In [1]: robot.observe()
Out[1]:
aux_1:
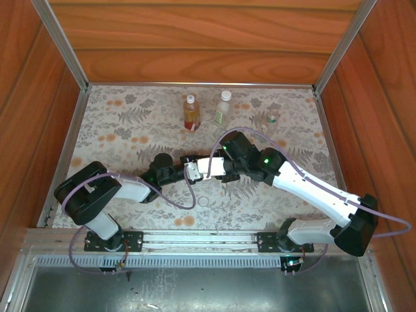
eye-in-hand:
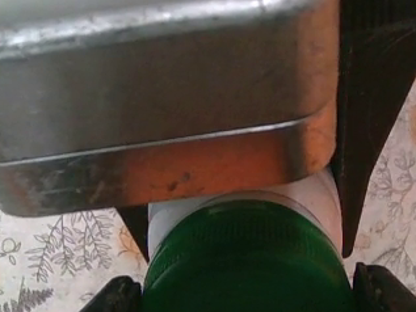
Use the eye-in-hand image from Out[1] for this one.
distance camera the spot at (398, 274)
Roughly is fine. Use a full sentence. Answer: The z-distance from the camera to the spot at (398, 274) is 380 mm.
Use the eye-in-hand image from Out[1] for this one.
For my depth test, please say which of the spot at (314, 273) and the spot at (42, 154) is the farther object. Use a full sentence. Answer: Ranking the spot at (314, 273) and the spot at (42, 154) by depth, the farther comes out as the spot at (314, 273).
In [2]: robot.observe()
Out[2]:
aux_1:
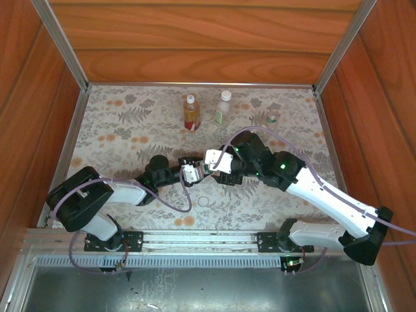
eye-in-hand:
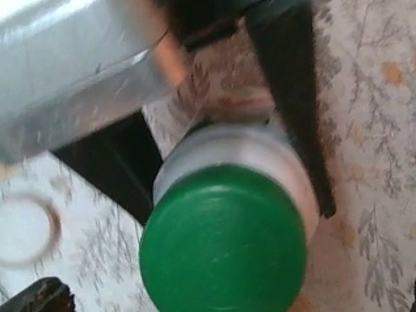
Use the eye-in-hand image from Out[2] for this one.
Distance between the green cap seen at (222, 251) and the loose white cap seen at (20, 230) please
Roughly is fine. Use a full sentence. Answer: The green cap seen at (222, 251) and the loose white cap seen at (20, 230) are 216 mm apart.
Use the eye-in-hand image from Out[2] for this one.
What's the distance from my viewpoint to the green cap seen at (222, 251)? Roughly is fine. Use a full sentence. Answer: From where the picture was taken, the green cap seen at (222, 251) is about 117 mm away.
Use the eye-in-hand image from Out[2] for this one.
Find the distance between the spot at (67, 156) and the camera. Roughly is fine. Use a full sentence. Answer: The spot at (67, 156) has a depth from the camera of 158 mm.
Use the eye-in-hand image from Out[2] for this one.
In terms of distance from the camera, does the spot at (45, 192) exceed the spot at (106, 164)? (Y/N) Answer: Y
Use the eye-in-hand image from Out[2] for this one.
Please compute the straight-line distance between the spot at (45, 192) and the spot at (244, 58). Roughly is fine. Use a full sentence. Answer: Measured point to point, the spot at (45, 192) and the spot at (244, 58) are 164 mm apart.
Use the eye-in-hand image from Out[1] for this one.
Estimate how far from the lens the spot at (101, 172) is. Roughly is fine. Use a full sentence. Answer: In camera coordinates, the spot at (101, 172) has a depth of 53 mm.
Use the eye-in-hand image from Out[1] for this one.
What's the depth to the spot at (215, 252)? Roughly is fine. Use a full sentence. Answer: The distance between the camera and the spot at (215, 252) comes out to 84 mm.
